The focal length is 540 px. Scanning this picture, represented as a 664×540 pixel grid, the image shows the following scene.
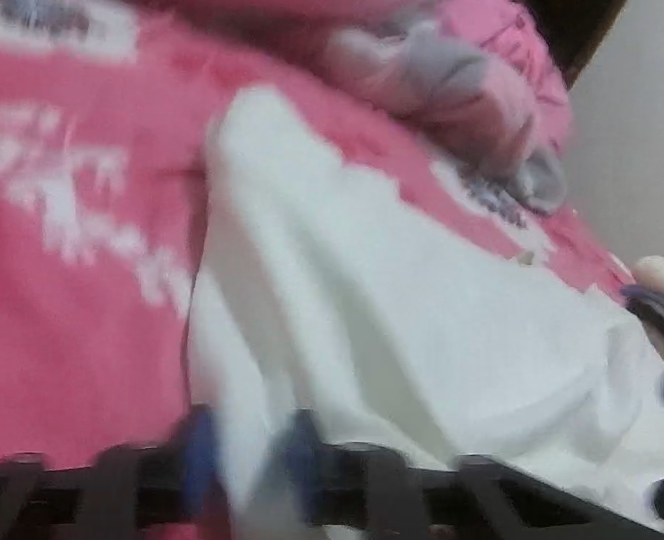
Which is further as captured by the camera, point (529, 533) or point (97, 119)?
point (97, 119)

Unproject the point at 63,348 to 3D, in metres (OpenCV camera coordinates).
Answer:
(-0.078, 0.023, 0.144)

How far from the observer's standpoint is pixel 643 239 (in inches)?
66.89

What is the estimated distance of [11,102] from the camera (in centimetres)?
24.0

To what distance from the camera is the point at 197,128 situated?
1.133 ft

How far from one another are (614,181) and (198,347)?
2.055 meters

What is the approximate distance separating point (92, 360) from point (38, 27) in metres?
0.345

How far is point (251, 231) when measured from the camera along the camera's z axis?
202 millimetres

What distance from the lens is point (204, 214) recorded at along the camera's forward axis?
250mm

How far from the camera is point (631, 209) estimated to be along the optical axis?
176.3cm

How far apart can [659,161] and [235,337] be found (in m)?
1.999

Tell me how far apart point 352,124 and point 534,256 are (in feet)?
0.832

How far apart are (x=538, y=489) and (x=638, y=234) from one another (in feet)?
6.427

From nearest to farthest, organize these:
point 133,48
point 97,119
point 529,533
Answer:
point 529,533
point 97,119
point 133,48

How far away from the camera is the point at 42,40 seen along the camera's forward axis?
1.118ft

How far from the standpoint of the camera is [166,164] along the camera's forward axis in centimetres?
27.5

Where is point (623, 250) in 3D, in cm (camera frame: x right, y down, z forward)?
(106.0, -8.1, 175.6)

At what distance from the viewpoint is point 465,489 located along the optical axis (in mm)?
83

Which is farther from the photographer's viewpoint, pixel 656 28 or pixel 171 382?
pixel 656 28

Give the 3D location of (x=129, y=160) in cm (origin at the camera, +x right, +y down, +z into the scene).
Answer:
(-9.9, -5.5, 25.2)

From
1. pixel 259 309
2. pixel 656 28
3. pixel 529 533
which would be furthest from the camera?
pixel 656 28

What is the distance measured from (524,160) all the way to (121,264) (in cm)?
68.1

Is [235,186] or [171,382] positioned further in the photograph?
[235,186]
